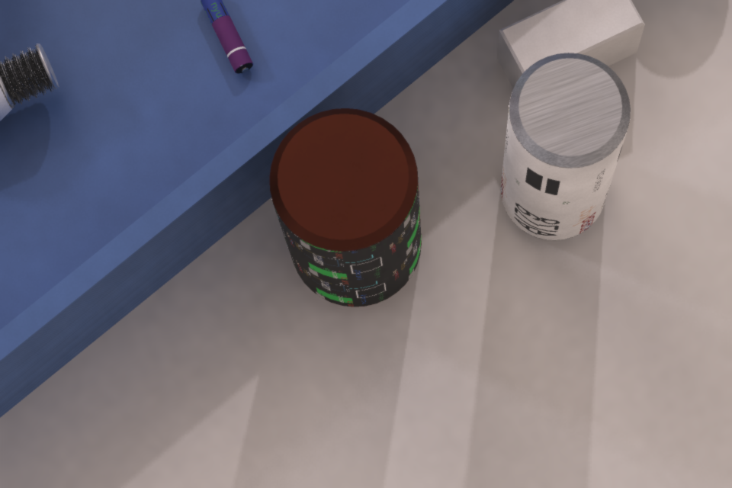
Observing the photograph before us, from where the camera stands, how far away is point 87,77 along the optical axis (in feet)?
3.10

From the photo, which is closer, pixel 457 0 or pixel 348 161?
pixel 348 161

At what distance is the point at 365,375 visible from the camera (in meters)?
0.90

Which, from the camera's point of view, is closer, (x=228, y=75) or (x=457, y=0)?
(x=457, y=0)

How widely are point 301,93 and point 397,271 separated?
97mm

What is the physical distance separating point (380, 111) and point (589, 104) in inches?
6.71

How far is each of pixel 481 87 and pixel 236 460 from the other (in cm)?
22.9

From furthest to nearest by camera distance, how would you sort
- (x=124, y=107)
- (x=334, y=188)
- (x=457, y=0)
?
1. (x=124, y=107)
2. (x=457, y=0)
3. (x=334, y=188)

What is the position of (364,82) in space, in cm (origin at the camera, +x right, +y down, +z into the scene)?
(-0.1, -7.8, 88.3)

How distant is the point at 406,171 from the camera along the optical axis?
2.624 feet

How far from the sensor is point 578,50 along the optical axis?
0.90 metres

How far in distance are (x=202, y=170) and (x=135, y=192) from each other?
0.279 feet

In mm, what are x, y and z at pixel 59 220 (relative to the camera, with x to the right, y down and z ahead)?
(-156, -12, 925)

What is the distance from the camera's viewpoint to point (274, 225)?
92.3cm

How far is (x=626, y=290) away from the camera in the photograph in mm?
907

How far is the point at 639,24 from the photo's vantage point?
89.7 cm

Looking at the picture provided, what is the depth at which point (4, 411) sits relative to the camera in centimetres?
90.1
